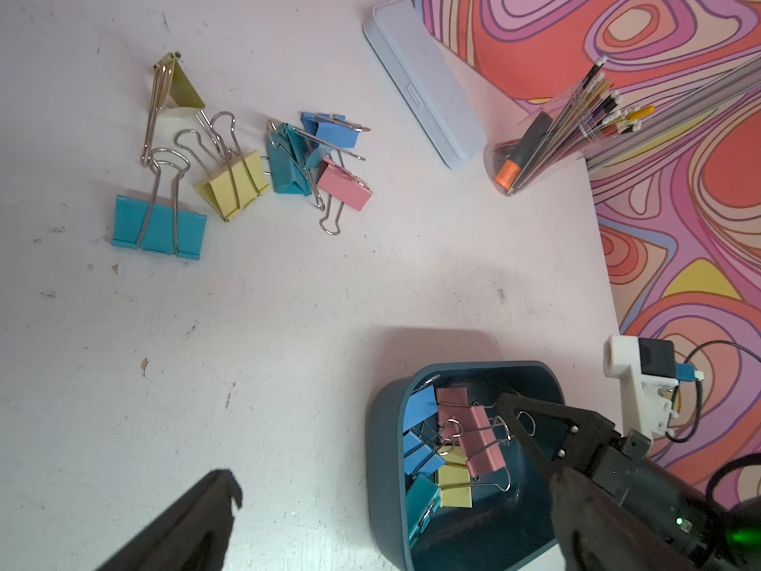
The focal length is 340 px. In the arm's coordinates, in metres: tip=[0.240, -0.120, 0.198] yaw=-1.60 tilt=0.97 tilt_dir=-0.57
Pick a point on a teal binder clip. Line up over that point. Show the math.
Teal binder clip: pixel (161, 229)
Going straight down, the gripper lands at: (230, 448)
Offset right in the picture: about -0.066 m
Offset up in the picture: about 0.133 m
Picture right, in the arm's axes = (cos(yaw), sin(yaw)) = (cos(-1.60), sin(-1.60)) = (-0.029, -1.000)
Picture up, in the arm's axes = (-sin(yaw), cos(yaw)) = (1.000, -0.029)
Move = offset right * picture right + offset up * picture up = -0.066 * (-0.029, -1.000) + 0.133 * (1.000, -0.029) = (0.135, 0.062) m
New position = tip + move = (0.240, -0.120) + (0.135, 0.062) = (0.375, -0.058) m
Length of the move = sqrt(0.135^2 + 0.062^2) = 0.149 m
Lined up already (within 0.02 m)? 0.149 >= 0.02, so no
